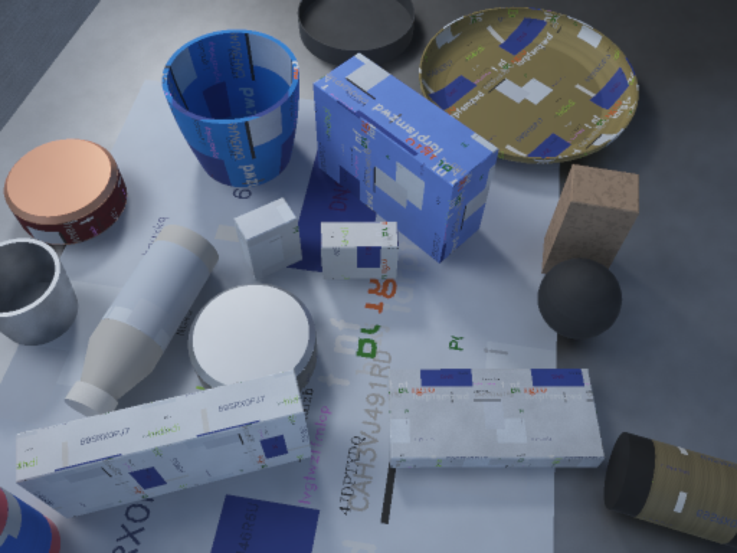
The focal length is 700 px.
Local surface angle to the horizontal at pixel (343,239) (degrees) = 1
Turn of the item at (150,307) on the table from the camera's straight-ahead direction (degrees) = 20
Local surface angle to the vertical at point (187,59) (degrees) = 4
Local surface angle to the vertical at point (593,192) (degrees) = 90
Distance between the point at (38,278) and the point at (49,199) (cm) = 6
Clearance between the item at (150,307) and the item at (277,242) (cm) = 2
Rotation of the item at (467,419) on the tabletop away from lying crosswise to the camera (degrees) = 0
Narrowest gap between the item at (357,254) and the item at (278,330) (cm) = 4
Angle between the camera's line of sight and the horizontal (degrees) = 58
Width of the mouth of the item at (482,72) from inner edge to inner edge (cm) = 19
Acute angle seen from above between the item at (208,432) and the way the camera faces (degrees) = 74
